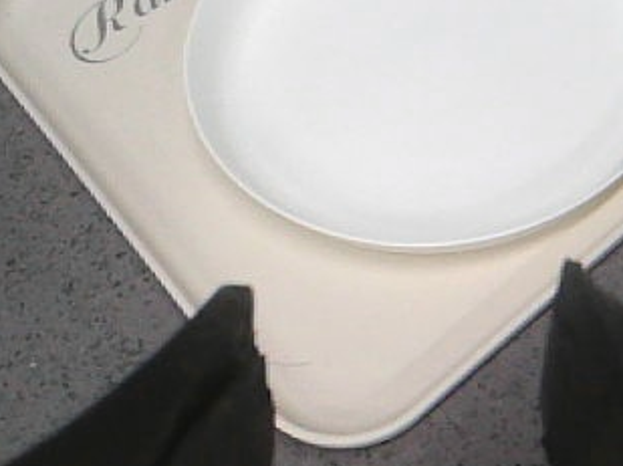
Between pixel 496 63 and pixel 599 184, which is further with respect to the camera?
pixel 496 63

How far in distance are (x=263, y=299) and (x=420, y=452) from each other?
0.240 ft

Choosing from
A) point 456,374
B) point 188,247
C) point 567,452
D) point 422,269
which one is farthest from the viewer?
point 188,247

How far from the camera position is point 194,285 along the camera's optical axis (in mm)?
338

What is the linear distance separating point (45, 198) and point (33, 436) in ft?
0.290

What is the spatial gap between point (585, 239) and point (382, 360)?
7.7cm

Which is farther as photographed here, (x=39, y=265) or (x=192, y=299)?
(x=39, y=265)

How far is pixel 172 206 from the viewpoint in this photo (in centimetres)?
35.7

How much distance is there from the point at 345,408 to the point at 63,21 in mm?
209

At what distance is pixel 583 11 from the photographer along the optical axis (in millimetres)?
363

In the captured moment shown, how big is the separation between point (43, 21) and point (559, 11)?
21.1 cm

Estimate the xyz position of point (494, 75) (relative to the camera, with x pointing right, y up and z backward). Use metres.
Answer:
(0.067, 0.058, -0.357)

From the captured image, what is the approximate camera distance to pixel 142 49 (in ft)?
1.307

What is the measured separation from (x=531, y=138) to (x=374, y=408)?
0.109 m

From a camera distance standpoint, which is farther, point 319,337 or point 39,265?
point 39,265

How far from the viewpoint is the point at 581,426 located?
0.359 feet

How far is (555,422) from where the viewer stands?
12.3 cm

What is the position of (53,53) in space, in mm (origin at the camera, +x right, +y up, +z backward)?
(-103, 72, -406)

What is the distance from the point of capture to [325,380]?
1.030 feet

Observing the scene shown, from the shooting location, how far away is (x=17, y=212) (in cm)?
37.1

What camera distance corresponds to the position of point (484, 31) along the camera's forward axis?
0.368 meters

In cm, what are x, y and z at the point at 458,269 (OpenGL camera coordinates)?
(4.8, -1.2, -32.3)

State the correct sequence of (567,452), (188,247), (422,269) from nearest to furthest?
(567,452), (422,269), (188,247)
